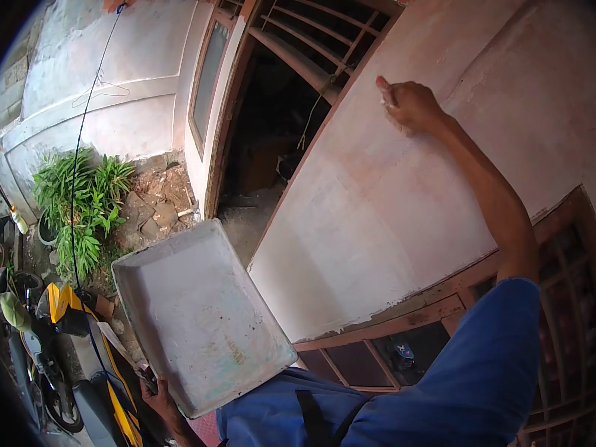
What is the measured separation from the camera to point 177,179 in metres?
2.276

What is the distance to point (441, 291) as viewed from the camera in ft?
1.464

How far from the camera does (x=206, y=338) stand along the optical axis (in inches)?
15.64

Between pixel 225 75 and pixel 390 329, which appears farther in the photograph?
pixel 225 75

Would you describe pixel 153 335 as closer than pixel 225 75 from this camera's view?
Yes

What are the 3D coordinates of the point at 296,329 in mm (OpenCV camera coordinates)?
(-18, 562, 1124)

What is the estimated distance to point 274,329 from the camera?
0.444 meters

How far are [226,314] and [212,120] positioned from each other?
4.171 feet

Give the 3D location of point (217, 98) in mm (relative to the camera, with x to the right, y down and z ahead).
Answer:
(-499, -747, 1176)

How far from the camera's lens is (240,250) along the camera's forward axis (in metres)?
2.386

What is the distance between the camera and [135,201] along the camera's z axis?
191.5 centimetres

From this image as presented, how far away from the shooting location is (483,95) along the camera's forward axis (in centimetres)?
26.2

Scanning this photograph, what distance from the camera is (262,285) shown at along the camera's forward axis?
127.4 cm

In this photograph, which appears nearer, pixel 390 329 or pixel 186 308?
pixel 186 308

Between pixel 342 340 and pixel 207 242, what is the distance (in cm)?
65.4

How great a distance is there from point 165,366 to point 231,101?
1.262m

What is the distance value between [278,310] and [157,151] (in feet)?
6.717

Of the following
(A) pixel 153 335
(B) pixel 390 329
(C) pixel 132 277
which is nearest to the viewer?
(A) pixel 153 335

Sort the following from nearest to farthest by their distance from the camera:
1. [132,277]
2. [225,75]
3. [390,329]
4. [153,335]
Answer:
[153,335], [132,277], [390,329], [225,75]

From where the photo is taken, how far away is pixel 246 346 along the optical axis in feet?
1.350

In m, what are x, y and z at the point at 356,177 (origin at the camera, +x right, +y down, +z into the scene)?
(0.151, -0.120, 0.574)

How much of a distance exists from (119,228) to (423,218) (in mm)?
2397

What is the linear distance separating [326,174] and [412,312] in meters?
0.460
